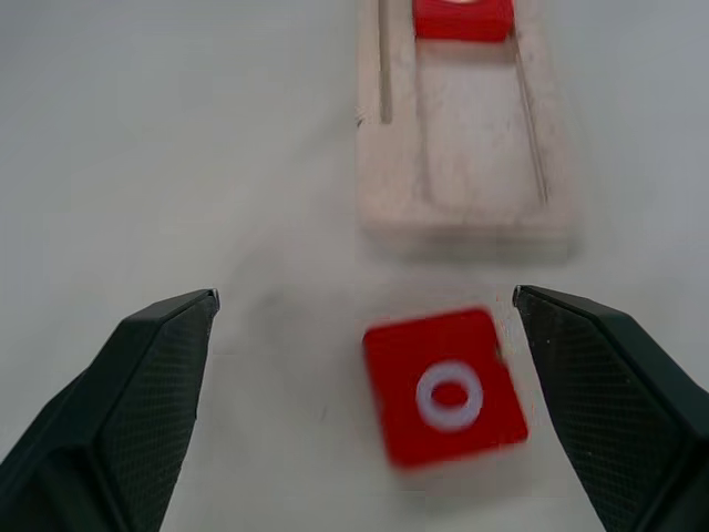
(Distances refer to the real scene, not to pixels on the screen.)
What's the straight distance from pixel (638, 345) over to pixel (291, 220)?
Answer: 0.098 m
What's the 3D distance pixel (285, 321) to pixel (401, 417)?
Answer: 0.043 m
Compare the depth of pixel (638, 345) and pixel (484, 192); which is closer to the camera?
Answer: Pixel (638, 345)
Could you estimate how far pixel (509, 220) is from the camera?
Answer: 0.132 m
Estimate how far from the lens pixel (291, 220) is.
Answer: 0.138 m
